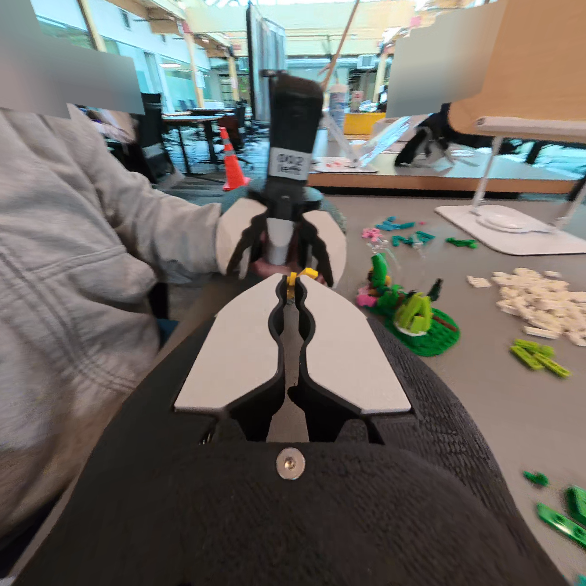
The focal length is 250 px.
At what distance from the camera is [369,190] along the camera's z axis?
672mm

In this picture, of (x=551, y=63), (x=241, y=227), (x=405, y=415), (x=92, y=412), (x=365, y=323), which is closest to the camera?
(x=405, y=415)

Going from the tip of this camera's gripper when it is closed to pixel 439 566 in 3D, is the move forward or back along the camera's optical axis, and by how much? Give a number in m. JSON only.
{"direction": "back", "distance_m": 0.107}

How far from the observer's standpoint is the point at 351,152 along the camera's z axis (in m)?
0.64

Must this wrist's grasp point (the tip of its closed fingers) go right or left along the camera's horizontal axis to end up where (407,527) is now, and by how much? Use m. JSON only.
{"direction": "right", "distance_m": 0.020}

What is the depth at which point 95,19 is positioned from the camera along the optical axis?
4.58 m

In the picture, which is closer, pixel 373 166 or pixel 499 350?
pixel 499 350

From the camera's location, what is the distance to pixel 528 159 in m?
2.09

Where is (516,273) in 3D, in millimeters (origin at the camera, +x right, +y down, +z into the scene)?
(311, -28, 342)

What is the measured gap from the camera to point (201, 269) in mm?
345

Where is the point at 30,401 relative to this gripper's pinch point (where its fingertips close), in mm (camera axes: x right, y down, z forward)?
(-197, 89, 40)

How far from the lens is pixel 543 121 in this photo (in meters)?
0.36

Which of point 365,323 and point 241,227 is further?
point 241,227

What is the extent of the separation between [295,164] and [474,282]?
0.28 meters

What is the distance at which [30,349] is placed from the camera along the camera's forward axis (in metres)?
0.18

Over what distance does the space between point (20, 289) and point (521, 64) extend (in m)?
0.69

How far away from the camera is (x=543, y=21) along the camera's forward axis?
366 mm

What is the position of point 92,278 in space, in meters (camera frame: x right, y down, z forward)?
(-0.193, -0.014, 0.237)

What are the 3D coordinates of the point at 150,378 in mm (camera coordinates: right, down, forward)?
(-42, 25, 72)

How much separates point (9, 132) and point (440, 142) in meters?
0.84

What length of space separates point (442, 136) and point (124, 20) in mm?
7565

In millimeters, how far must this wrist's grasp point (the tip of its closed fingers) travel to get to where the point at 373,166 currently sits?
689

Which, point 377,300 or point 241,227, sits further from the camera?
point 377,300

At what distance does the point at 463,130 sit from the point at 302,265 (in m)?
0.47

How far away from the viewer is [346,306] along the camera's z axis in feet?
0.34

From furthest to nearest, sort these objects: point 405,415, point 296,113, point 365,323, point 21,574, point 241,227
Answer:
point 296,113
point 241,227
point 365,323
point 405,415
point 21,574

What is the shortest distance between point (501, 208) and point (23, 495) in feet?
2.72
